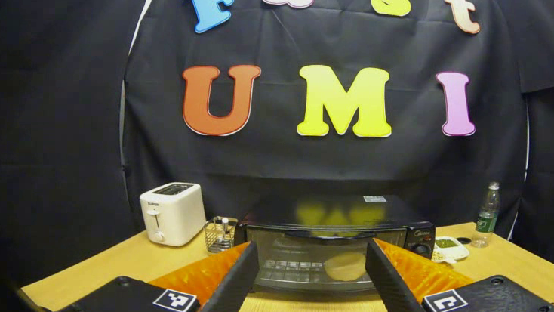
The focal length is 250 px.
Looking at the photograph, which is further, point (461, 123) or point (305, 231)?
point (461, 123)

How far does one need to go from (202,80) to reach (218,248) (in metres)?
0.701

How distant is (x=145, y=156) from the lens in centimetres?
93.2

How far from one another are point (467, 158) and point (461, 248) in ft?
1.625

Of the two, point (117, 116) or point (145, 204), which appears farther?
point (117, 116)

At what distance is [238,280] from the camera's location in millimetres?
115

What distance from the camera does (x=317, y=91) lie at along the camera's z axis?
859 millimetres

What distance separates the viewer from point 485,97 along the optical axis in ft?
2.365

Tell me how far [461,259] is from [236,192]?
79.6 cm

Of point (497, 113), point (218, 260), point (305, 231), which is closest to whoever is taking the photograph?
point (218, 260)

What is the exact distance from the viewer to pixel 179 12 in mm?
884

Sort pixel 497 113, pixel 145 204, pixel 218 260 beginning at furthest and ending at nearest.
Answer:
pixel 497 113 → pixel 145 204 → pixel 218 260

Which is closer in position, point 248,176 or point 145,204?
point 145,204

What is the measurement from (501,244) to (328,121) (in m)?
0.789

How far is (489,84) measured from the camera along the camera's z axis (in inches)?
27.82

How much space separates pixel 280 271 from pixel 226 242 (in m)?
0.225

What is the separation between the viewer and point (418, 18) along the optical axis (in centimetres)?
77.7

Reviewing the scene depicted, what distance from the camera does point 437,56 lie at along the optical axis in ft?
2.471

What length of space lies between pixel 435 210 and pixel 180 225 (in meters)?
0.929

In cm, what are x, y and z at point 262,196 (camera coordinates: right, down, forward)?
(-5.8, 17.0, 89.1)

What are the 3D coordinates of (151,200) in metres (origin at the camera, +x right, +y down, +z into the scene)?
(-0.341, 0.136, 0.575)

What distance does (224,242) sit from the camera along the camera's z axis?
0.598 m

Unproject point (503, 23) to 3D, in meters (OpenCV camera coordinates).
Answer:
(1.138, -0.779, 0.623)
